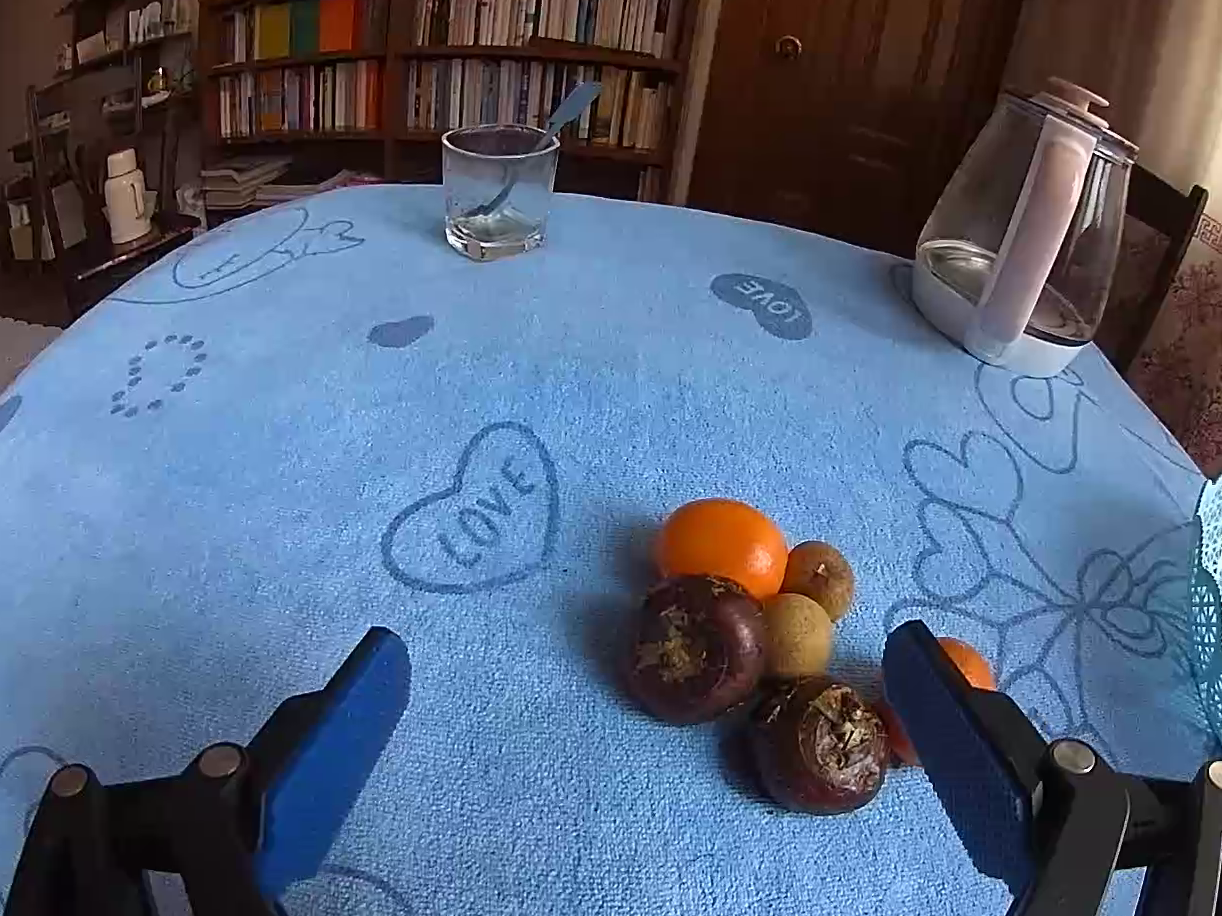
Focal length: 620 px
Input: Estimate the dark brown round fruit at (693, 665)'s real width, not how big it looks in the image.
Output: 35 mm
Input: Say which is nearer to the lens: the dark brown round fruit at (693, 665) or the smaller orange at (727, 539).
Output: the dark brown round fruit
